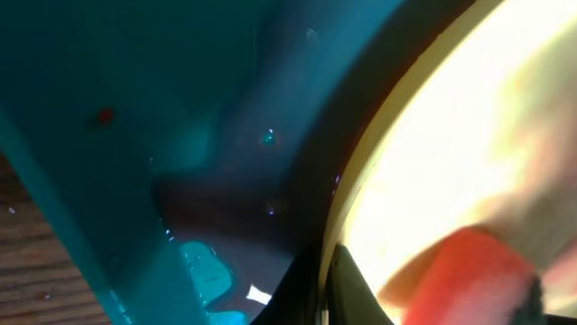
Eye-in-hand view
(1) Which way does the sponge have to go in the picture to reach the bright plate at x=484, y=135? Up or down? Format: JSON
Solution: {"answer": "up"}
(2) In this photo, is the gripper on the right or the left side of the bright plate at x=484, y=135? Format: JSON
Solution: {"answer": "left"}
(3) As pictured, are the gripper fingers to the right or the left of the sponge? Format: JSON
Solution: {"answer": "left"}
